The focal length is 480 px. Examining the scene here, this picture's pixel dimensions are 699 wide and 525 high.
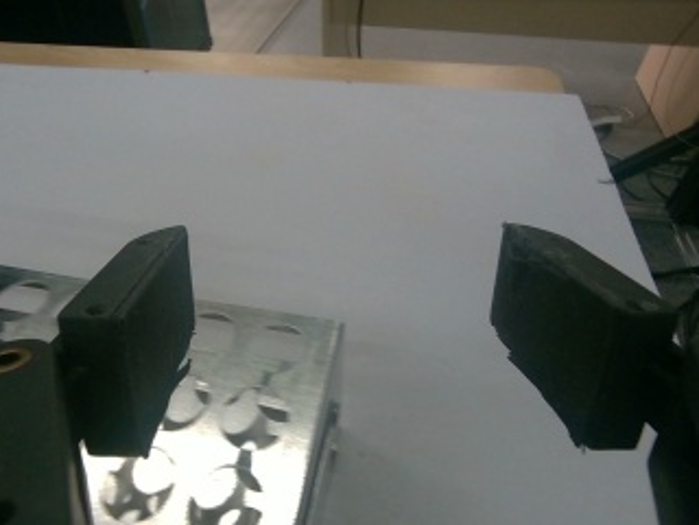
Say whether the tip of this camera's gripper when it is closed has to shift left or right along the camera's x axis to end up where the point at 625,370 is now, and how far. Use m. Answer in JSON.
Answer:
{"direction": "right", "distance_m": 0.043}

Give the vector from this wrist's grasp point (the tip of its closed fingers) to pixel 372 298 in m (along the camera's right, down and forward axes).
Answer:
(0.013, 0.013, 0.144)

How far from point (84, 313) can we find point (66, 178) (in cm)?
31.9

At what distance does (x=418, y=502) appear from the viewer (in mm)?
185

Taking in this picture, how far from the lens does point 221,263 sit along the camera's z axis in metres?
0.273

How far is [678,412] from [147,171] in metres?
0.340

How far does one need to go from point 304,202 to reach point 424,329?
0.400 feet

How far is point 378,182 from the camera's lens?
33.0 cm

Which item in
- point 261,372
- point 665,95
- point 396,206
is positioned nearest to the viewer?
point 261,372

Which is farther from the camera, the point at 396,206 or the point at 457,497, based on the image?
the point at 396,206

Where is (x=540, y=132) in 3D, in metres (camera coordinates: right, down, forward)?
(0.147, -0.100, 0.379)

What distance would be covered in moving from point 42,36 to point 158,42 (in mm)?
395

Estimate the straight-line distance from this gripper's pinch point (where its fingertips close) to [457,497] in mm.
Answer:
119

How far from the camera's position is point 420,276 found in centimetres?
26.9

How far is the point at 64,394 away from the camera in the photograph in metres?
0.060

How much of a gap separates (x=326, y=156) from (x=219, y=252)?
0.394ft

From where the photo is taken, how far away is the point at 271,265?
0.892 feet

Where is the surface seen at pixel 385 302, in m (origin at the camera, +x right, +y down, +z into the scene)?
(0.019, 0.021, 0.255)

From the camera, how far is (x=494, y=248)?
0.286 metres

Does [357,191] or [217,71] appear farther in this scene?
[217,71]

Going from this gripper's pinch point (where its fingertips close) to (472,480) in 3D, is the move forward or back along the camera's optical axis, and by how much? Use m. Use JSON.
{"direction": "forward", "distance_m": 0.079}

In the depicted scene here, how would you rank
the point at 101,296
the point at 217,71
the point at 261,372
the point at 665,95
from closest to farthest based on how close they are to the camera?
1. the point at 101,296
2. the point at 261,372
3. the point at 217,71
4. the point at 665,95

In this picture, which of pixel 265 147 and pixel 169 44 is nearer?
pixel 265 147

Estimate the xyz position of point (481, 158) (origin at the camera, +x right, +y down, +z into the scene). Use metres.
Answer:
(0.095, -0.075, 0.353)

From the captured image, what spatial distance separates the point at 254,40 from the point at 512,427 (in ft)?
8.178

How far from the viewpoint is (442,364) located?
0.750 feet

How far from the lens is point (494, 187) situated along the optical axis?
0.329m
